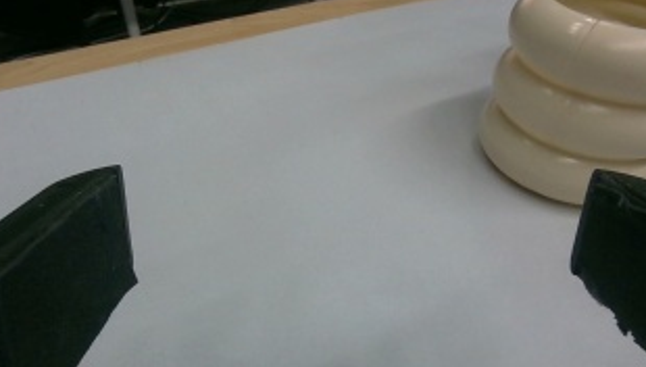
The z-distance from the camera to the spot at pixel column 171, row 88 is three hundred thirty-eight millimetres.
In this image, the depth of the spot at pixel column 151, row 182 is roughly two hundred fifty-eight millimetres.
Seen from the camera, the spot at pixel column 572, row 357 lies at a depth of one hundred ninety millimetres.
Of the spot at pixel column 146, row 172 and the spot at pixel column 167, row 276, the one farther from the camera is the spot at pixel column 146, row 172.
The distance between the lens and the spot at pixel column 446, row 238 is two hundred thirty-five millimetres.
